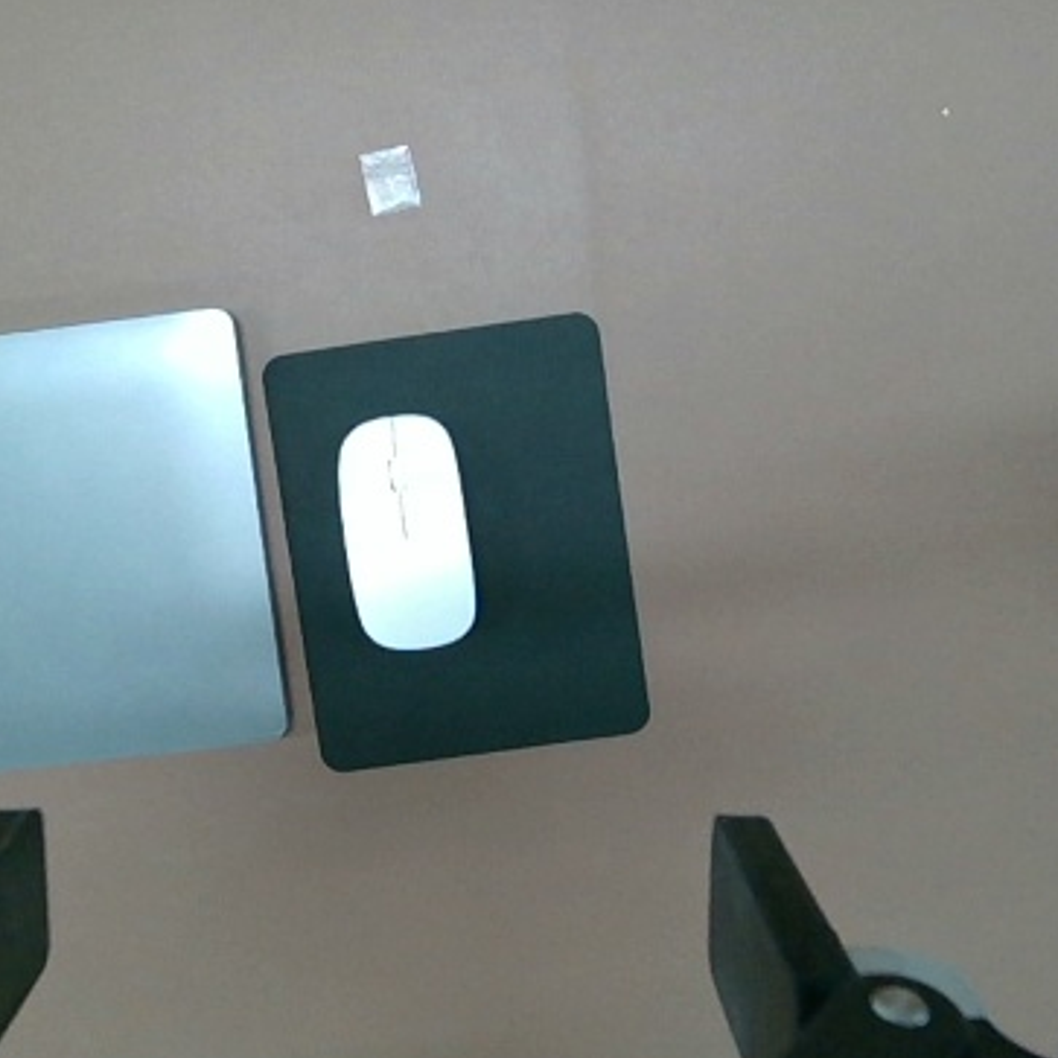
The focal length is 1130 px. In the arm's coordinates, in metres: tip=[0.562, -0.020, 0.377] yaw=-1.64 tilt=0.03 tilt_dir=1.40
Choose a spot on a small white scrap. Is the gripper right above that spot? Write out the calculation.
Small white scrap: pixel (389, 185)
Going straight down, the gripper lands at: (456, 477)
Error right in the image ≈ -0.030 m
Error up in the image ≈ 0.139 m
Image right, in the arm's axes = (cos(yaw), sin(yaw)) = (cos(-1.64), sin(-1.64)) = (-0.069, -0.998)
Image up, in the arm's axes = (-sin(yaw), cos(yaw)) = (0.998, -0.069)
Move = error right · image right + error up · image up = -0.030 · (-0.069, -0.998) + 0.139 · (0.998, -0.069) = (0.141, 0.020) m
New position = tip + move = (0.562, -0.020) + (0.141, 0.020) = (0.703, 0.000) m
Distance to move = √(0.141² + 0.020²) = 0.142 m
Lined up (within 0.02 m)? 0.142 ≥ 0.02, so no
